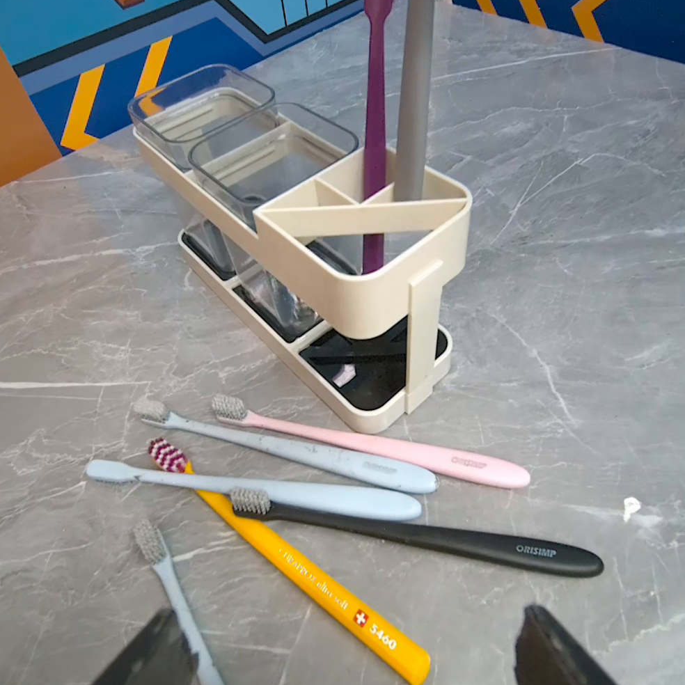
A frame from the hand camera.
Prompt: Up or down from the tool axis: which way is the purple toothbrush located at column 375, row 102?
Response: Up

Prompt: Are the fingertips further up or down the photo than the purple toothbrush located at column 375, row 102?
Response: Down

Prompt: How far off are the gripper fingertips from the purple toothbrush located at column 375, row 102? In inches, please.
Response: 8.3 inches

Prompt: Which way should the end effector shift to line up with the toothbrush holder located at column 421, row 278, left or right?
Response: Right

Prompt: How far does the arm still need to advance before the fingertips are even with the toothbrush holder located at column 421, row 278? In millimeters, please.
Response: 137 millimeters

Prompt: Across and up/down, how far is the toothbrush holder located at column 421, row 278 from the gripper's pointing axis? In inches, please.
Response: 1.2 inches to the right; 1.1 inches up

